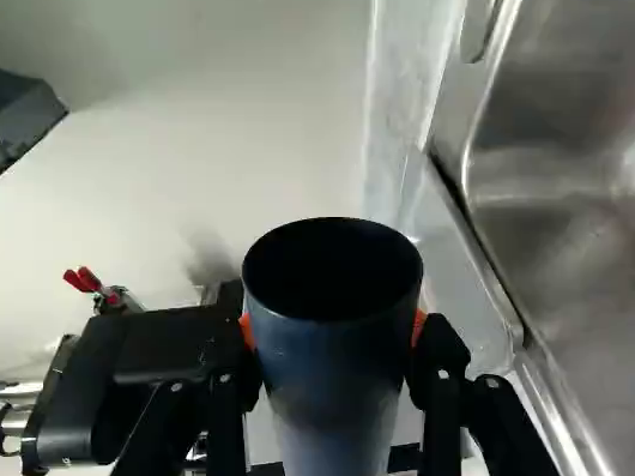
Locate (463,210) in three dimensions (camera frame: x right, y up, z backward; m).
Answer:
(0.175, 0.033, -0.338)

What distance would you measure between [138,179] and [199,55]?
24.5 cm

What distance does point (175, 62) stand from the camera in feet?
1.289

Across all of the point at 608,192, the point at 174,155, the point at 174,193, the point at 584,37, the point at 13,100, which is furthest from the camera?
the point at 174,193

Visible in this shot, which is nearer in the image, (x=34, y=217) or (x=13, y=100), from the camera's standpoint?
(x=13, y=100)

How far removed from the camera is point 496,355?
10.86 inches

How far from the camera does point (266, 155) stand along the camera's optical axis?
0.497 metres

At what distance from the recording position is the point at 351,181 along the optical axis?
54.6 cm

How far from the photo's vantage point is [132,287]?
2.455 ft

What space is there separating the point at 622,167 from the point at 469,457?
0.408 meters

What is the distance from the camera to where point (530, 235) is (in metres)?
0.299

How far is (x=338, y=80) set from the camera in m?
0.419

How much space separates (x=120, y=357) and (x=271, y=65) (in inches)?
20.75

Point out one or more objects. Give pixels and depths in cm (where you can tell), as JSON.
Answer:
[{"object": "dark blue-grey tapered cup", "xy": [338, 397]}, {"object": "stainless steel sink", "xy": [585, 194], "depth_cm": 31.8}]

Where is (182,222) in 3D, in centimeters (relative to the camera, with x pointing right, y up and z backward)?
(-27.3, 3.1, -59.4)

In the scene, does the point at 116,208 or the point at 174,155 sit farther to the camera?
the point at 116,208

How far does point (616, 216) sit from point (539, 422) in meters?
0.244

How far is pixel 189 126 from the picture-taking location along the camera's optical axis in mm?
454
